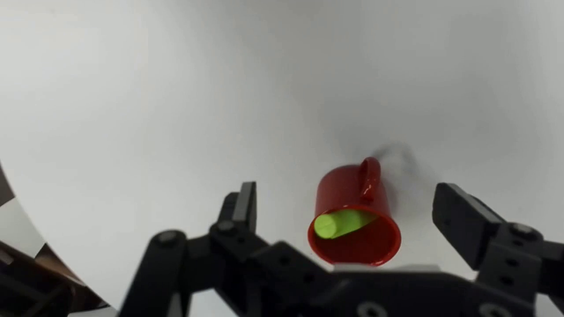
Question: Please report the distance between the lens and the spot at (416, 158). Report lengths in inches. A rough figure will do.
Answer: ~15 in.

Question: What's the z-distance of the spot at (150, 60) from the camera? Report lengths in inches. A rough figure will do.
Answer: ~14 in.

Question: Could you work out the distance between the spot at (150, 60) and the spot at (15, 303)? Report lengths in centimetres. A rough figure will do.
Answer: ~138 cm.

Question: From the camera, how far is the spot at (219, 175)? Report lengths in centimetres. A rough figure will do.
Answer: ~43 cm.

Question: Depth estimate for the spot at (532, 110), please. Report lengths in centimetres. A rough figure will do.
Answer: ~33 cm.

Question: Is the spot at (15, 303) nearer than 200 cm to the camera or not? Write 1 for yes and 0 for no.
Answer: 1

